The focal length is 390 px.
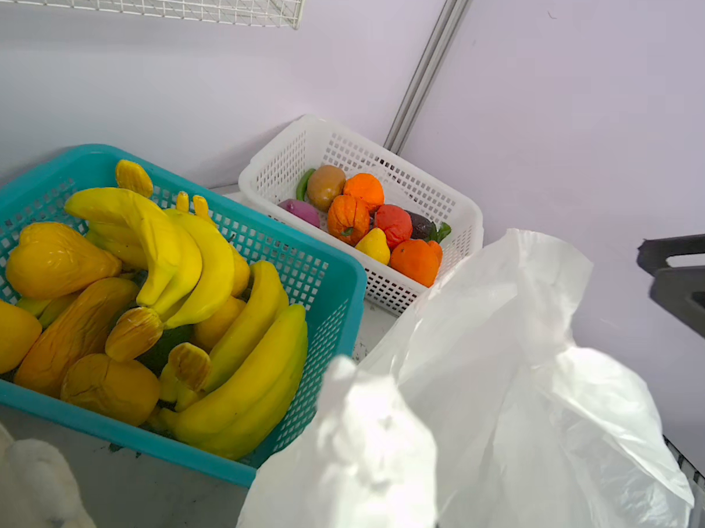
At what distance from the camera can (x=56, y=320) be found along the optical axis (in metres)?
0.40

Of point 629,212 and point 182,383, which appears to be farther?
point 629,212

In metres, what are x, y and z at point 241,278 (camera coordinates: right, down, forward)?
(-0.121, 0.014, 0.455)

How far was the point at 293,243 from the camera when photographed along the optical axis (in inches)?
19.34

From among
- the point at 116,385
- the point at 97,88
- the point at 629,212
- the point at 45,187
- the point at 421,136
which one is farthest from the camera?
the point at 421,136

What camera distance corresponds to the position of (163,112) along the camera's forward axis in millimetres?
528

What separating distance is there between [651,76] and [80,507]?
28.03 inches

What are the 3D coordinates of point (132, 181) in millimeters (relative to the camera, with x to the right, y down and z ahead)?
(-232, -83, 447)

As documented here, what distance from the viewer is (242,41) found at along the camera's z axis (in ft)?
1.71

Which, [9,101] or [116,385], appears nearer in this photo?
[116,385]

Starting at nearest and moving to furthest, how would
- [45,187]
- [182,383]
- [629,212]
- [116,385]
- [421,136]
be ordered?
[116,385] < [182,383] < [45,187] < [629,212] < [421,136]

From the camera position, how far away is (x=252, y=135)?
639 millimetres

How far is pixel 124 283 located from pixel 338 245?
229 millimetres

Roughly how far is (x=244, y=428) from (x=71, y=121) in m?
0.37

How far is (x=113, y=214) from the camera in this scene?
39.1 cm

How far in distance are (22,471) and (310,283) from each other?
36.2 cm

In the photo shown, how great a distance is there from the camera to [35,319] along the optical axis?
0.38 metres

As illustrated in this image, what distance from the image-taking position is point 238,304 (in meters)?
0.44

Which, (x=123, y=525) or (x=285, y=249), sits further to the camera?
(x=285, y=249)

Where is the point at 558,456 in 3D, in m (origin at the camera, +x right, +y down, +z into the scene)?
(0.098, 0.086, 0.179)

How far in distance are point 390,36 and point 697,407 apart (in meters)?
0.77

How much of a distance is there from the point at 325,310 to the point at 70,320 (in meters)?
0.25

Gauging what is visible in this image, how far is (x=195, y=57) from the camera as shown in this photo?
0.50m
